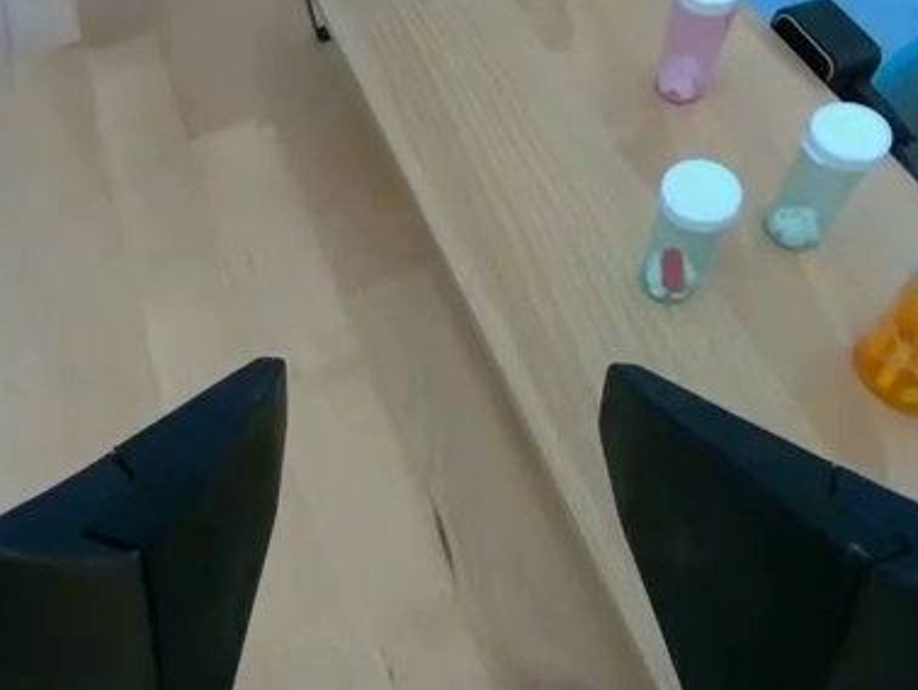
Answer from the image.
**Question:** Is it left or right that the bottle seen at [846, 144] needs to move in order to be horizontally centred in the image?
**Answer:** left

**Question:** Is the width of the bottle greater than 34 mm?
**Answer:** no

